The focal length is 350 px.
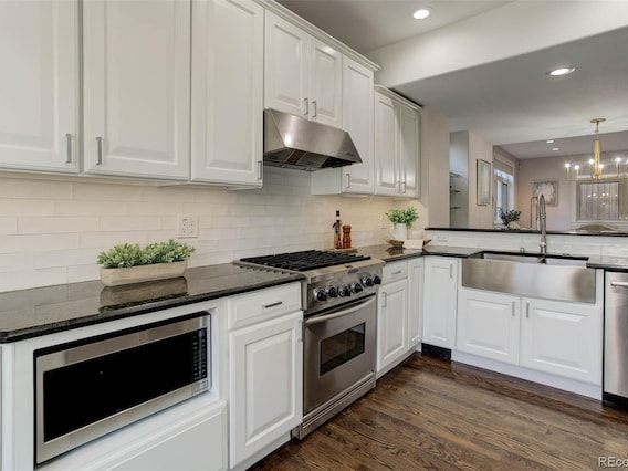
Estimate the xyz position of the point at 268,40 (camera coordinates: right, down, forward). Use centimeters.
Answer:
(-27, -114, 206)

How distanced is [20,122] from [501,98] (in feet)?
12.3

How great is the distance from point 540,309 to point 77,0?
3170mm

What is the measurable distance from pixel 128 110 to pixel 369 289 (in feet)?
5.60

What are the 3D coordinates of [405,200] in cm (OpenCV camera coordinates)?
(101, -38, 387)

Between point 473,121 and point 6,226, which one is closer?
point 6,226

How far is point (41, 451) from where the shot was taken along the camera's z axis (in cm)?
108

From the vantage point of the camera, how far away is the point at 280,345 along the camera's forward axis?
1767 mm

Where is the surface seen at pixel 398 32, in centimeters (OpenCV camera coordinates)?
(71, -171, 296)

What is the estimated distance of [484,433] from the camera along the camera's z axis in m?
2.01

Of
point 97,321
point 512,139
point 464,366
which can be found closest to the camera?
point 97,321

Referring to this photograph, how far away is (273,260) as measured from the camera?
2273 mm

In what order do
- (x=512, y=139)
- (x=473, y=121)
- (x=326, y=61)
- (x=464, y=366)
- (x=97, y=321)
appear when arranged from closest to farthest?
(x=97, y=321) < (x=326, y=61) < (x=464, y=366) < (x=473, y=121) < (x=512, y=139)

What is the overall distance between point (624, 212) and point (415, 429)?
7864mm

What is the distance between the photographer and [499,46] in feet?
8.37

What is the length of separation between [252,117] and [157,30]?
597mm

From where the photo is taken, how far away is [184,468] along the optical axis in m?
1.37

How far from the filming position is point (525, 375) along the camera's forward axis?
2.69 meters

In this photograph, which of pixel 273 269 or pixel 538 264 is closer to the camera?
pixel 273 269

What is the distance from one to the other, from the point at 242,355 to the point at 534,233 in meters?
2.80

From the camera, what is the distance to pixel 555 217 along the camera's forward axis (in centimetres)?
798

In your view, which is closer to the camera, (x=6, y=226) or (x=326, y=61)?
(x=6, y=226)

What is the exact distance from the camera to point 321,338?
6.55ft
